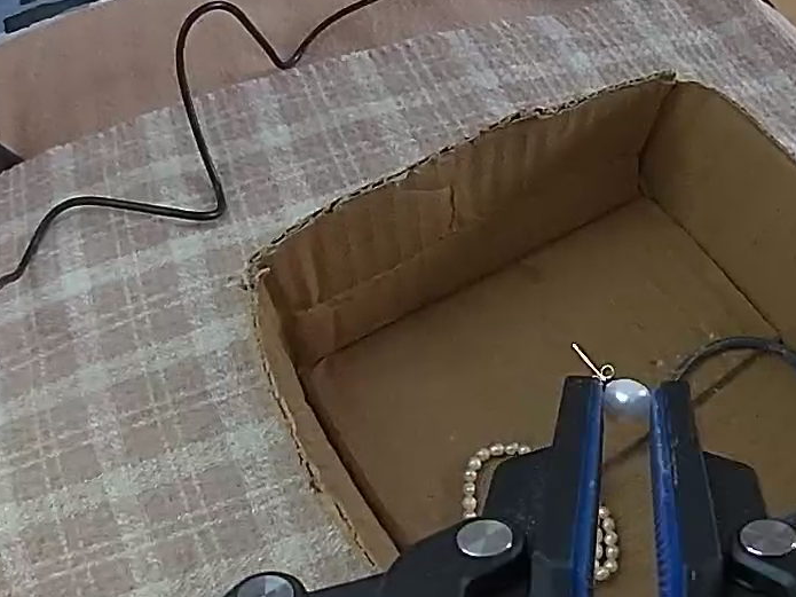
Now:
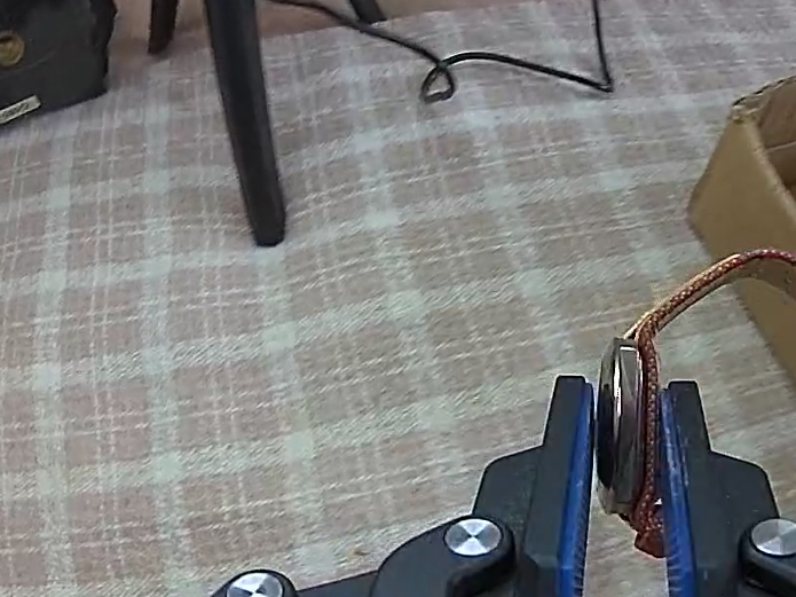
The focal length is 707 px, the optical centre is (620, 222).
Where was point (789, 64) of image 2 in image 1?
[451, 129]
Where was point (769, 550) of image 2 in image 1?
on the gripper
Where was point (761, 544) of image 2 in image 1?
on the gripper
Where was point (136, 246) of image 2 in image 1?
out of view
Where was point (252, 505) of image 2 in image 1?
out of view
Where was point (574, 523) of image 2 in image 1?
on the gripper
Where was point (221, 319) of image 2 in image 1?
out of view
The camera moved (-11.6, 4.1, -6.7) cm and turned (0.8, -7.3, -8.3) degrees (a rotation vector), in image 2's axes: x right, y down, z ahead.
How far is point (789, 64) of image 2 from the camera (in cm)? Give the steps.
Match in image 1: (451, 129)
Lens distortion: small
Corrected for the turn = (451, 129) rotated by (-0.8, 7.3, 8.3) degrees = (558, 124)
Shift in x = 558 - 789 = -231 px
Pixels from centre = 558 - 620 = -62 px
Depth = (focal length * move right - pixels from centre * move ahead) / shift = (707 * (-11.6) - (-62) * (-6.7)) / (-231) = (-8201.2 - 415.4) / (-231) = -8616.6 / (-231) = 37.3 cm
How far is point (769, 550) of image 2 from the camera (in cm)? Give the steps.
Match in image 1: it moves with the camera, so can't triangulate
Depth ~ 7.3 cm
